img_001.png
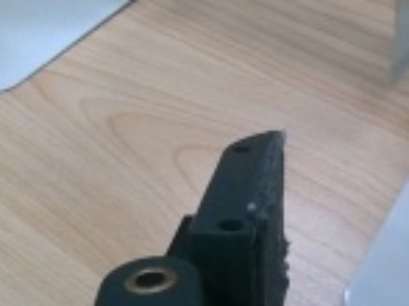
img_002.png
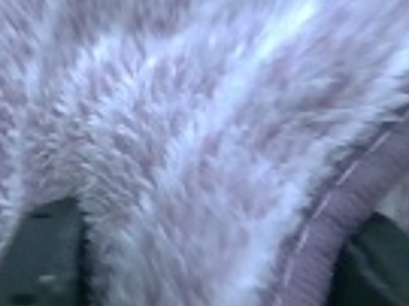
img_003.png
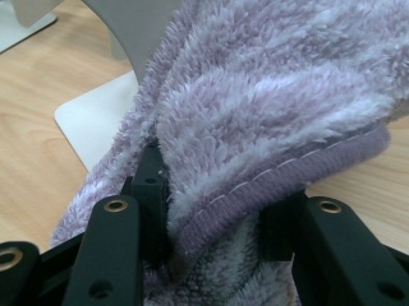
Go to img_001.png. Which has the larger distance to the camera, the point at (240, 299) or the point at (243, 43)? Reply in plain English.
Looking at the point at (240, 299) and the point at (243, 43), the one further back is the point at (243, 43).

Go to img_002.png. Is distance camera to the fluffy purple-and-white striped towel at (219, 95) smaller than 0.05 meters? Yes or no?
No.

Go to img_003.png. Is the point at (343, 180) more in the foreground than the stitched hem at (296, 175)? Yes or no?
No.

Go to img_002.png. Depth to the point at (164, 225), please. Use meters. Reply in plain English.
The point at (164, 225) sits 0.094 meters from the camera.

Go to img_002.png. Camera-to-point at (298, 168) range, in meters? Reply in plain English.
In camera coordinates, the point at (298, 168) has a depth of 0.095 meters.

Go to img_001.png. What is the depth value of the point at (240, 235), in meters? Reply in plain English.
The estimated depth of the point at (240, 235) from the camera is 0.074 meters.

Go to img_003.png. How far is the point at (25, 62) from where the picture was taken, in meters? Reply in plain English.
The point at (25, 62) sits 0.207 meters from the camera.

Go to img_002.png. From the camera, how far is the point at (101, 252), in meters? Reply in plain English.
The point at (101, 252) sits 0.098 meters from the camera.

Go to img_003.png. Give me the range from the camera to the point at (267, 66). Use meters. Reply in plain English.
The z-distance from the camera to the point at (267, 66) is 0.079 meters.

